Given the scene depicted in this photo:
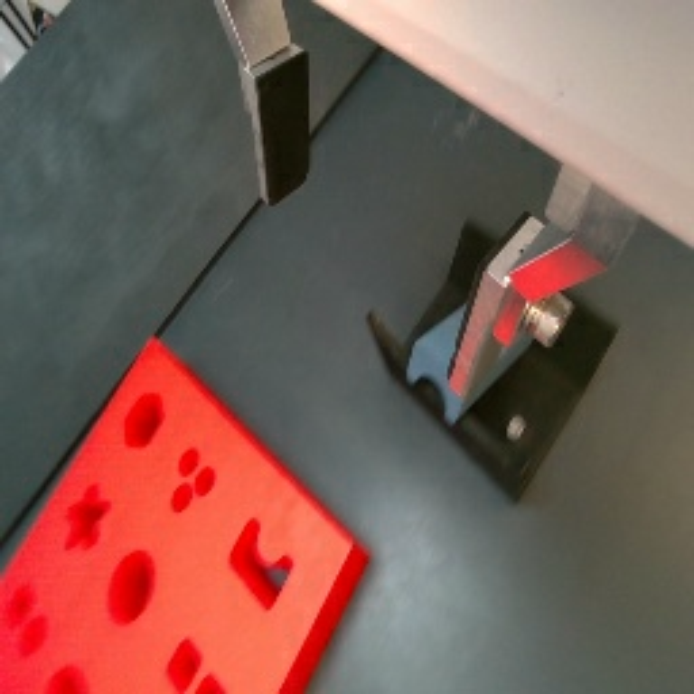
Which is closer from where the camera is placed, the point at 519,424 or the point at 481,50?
the point at 481,50

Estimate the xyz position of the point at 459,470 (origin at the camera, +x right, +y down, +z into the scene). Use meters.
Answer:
(0.087, 0.065, 0.306)

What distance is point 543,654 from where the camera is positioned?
10.10 inches

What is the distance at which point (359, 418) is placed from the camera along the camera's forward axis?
0.342 m

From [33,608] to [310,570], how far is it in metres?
0.225

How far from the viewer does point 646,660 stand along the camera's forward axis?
24.2cm

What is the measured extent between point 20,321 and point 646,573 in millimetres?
518

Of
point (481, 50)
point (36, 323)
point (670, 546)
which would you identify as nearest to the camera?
point (481, 50)

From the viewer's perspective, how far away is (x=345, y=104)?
461mm

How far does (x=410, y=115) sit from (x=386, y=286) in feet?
0.492

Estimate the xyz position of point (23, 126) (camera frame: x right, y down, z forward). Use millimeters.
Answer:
(-283, -150, 376)

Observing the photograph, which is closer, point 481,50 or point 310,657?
point 481,50

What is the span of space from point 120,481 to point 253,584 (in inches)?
5.15

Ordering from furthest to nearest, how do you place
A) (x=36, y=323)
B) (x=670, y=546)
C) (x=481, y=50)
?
1. (x=36, y=323)
2. (x=670, y=546)
3. (x=481, y=50)

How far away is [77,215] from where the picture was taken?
0.396m

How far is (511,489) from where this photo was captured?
0.874 feet

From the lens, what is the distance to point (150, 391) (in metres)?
0.352

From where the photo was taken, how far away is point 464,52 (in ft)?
0.235

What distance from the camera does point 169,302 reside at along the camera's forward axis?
0.430 metres

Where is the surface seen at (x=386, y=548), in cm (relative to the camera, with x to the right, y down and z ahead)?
(3.4, 10.7, 30.4)

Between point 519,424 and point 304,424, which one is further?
point 304,424

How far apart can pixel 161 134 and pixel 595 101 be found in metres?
0.427

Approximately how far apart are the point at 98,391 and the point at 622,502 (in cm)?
44.9
